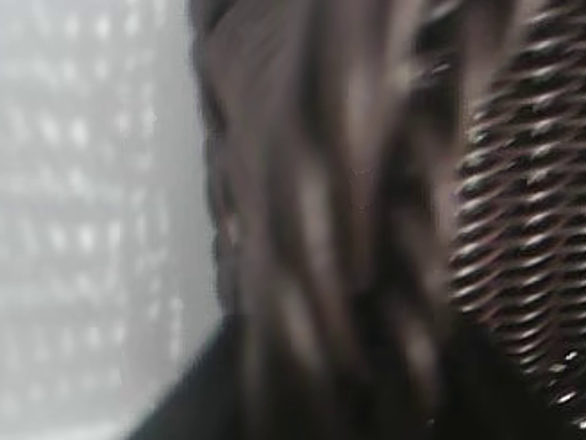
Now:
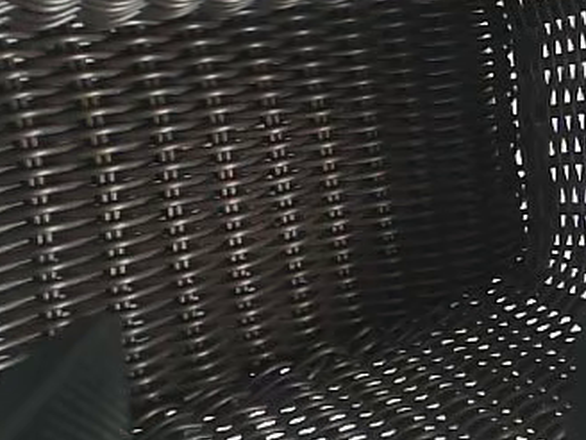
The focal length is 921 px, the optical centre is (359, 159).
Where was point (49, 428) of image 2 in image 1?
on the gripper
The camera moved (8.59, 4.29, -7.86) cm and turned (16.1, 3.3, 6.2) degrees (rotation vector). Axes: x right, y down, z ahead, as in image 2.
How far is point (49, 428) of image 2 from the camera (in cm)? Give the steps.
In image 1: it moves with the camera, so can't triangulate
Estimated depth ~ 8.0 cm
